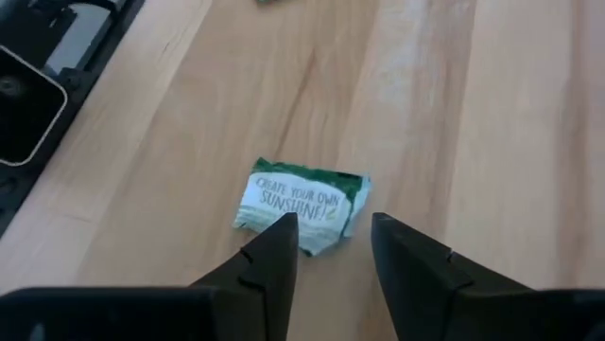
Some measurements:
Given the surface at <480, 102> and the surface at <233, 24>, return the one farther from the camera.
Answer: the surface at <233, 24>
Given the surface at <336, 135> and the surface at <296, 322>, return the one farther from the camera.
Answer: the surface at <336, 135>
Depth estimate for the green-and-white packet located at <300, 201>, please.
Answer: 12.5 centimeters
